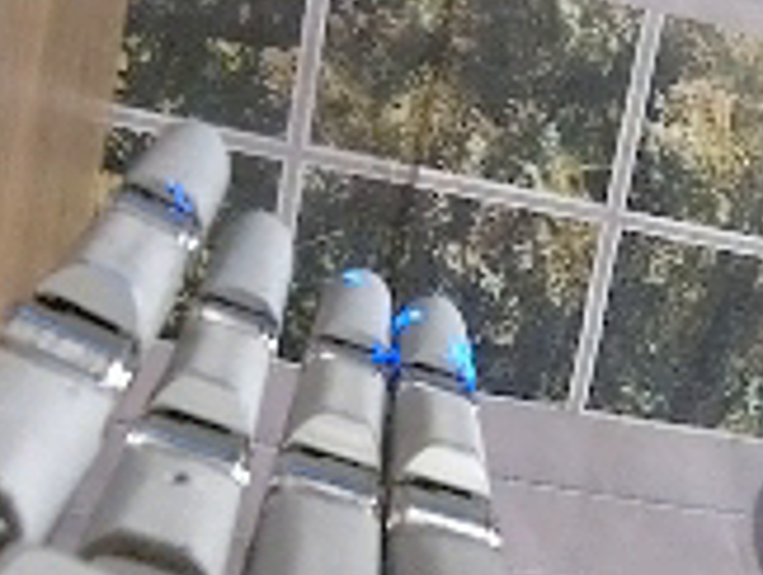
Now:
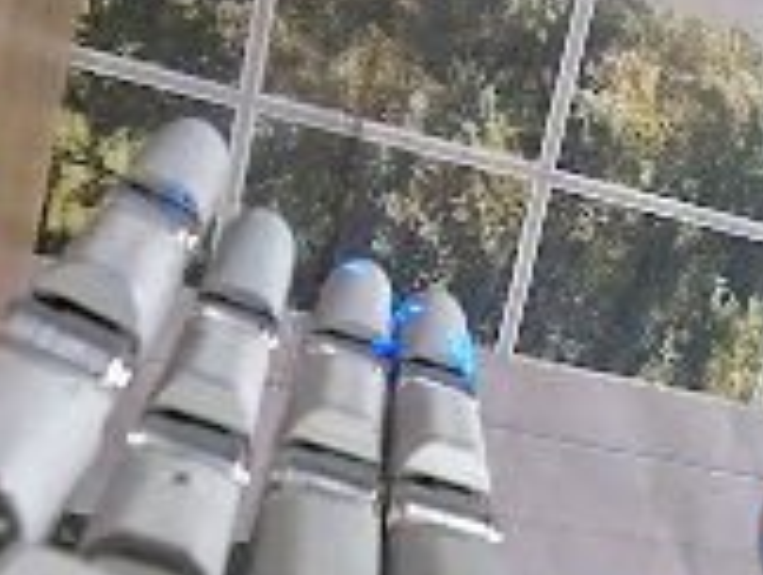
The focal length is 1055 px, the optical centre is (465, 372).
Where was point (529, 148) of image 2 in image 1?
[596, 188]
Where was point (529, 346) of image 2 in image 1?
[602, 400]
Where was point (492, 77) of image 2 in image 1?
[553, 115]
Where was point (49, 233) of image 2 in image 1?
hidden
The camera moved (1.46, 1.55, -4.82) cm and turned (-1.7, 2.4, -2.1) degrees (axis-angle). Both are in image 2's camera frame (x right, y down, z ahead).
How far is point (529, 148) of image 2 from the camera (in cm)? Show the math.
Match in image 1: (596, 188)
Lens distortion: small, but non-square pixels can throw off triangulation
Estimated depth ~ 69.7 cm
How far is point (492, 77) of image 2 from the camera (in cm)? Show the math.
Match in image 1: (553, 115)
Lens distortion: small, but non-square pixels can throw off triangulation
Estimated depth ~ 68.1 cm
